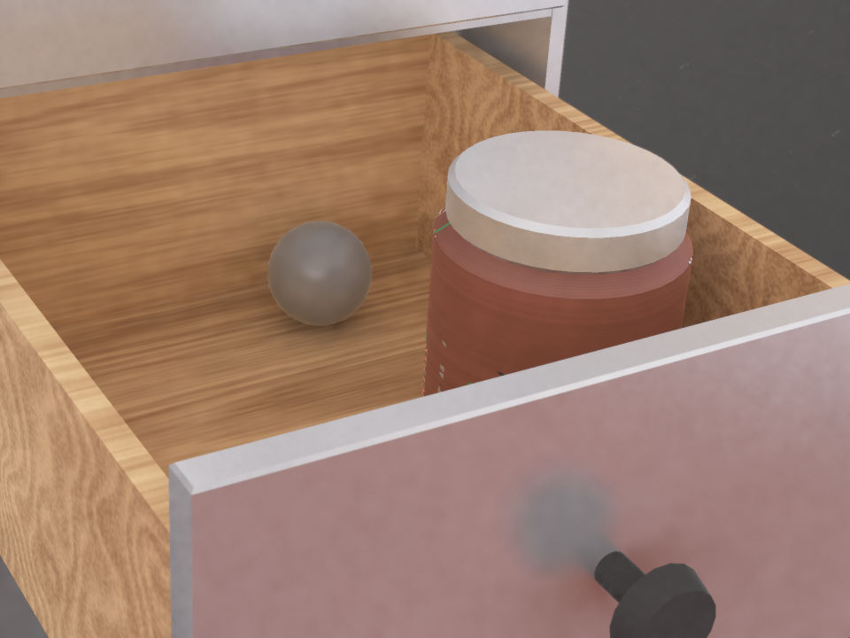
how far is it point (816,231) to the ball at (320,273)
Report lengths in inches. 21 inches.
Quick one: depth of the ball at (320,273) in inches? 25 inches.
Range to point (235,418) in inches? 23 inches.
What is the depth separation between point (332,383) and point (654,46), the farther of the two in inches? 29 inches.
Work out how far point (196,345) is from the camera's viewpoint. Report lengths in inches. 25 inches.
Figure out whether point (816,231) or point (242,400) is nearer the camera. Point (242,400).
